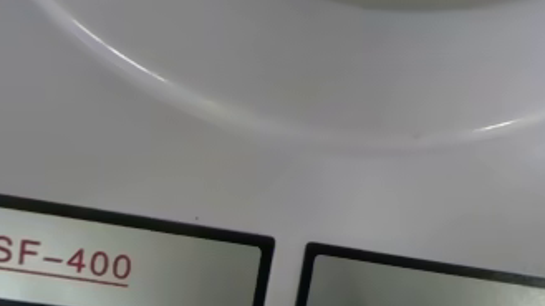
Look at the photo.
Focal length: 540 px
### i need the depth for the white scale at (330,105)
Depth: 0.096 m.

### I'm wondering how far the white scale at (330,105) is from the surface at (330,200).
About 0.017 m apart.

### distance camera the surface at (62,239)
Maybe 0.096 m.

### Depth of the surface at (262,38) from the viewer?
Close to 0.097 m.

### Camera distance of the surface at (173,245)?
Somewhere near 0.096 m.

